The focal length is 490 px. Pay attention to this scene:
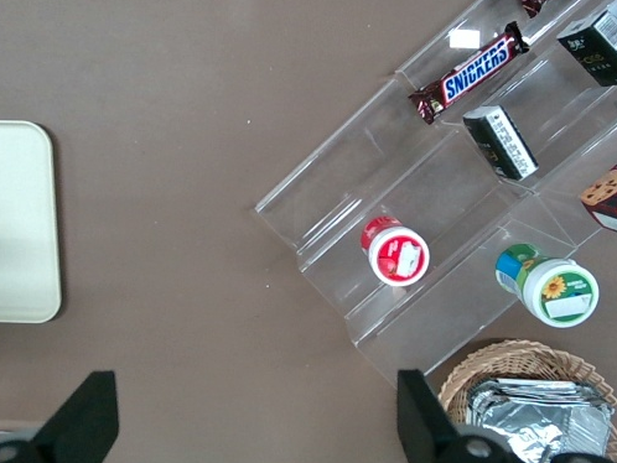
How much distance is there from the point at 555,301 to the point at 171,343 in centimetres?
44.9

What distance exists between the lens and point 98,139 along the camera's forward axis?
0.580 meters

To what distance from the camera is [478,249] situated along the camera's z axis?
513 mm

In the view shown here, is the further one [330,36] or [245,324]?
[245,324]

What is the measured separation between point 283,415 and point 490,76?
484mm

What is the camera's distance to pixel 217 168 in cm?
59.0

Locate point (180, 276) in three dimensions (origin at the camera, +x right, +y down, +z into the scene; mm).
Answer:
(-161, 57, 617)

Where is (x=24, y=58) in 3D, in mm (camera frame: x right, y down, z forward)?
(-334, -203, 560)

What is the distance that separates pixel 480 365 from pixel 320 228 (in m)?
0.259

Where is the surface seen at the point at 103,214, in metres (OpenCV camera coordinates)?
(-0.253, -0.021, 0.597)

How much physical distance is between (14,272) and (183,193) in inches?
9.37

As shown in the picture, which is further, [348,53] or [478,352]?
[478,352]

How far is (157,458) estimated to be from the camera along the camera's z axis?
0.670 meters

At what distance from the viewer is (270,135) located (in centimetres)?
58.3

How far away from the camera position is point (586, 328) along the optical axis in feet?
2.102

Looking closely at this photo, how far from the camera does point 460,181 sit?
60.0cm

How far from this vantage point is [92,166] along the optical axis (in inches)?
23.06

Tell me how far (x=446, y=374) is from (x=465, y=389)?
3.6 centimetres

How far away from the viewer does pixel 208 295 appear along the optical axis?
621 millimetres

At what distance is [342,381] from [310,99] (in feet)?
1.184

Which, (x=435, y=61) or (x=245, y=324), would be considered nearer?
(x=435, y=61)
